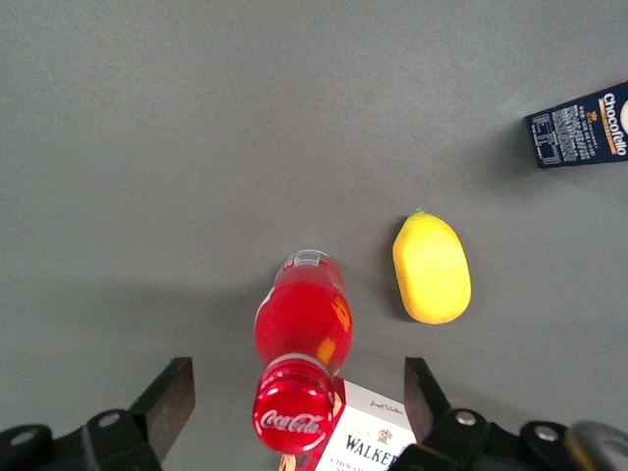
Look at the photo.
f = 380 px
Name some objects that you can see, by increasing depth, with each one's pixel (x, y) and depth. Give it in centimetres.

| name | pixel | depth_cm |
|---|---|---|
| red Coca-Cola bottle | [303, 327] | 16.8 |
| white Walkers box | [591, 129] | 22.7 |
| yellow mango | [430, 262] | 26.0 |
| white Walkers box | [371, 430] | 28.1 |

